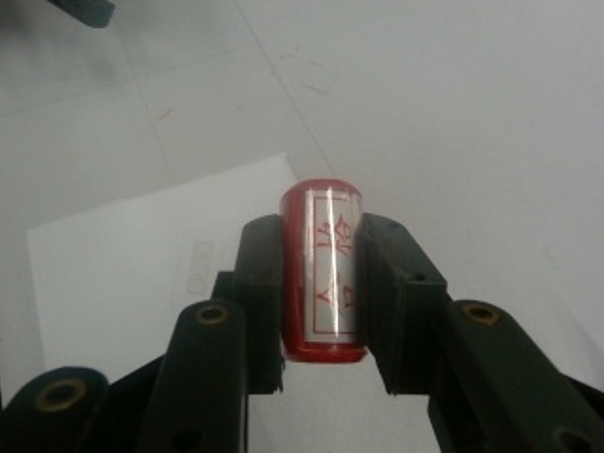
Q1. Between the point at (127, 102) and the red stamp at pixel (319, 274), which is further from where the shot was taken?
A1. The point at (127, 102)

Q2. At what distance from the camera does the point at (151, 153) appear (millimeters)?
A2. Roughly 250 millimeters

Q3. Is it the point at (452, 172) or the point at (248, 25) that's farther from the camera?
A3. The point at (248, 25)

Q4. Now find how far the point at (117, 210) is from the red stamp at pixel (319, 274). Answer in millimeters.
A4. Roughly 176 millimeters

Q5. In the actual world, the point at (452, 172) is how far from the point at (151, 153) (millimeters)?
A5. Roughly 185 millimeters

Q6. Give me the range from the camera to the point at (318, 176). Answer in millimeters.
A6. Roughly 248 millimeters

